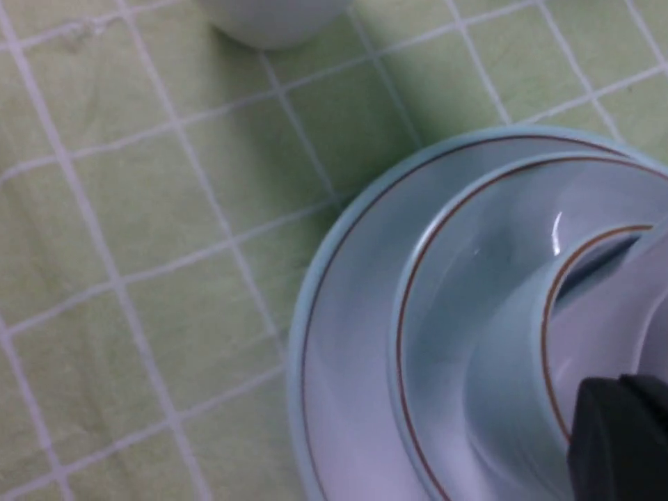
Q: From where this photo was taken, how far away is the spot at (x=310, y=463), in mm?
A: approx. 192 millimeters
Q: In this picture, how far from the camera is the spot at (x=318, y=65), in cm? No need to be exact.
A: approx. 25 centimeters
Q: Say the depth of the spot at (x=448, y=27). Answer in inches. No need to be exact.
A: approx. 10 inches
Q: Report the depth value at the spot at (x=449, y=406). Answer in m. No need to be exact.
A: approx. 0.19 meters
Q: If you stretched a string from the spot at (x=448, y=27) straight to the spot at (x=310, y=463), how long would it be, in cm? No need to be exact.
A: approx. 18 centimeters
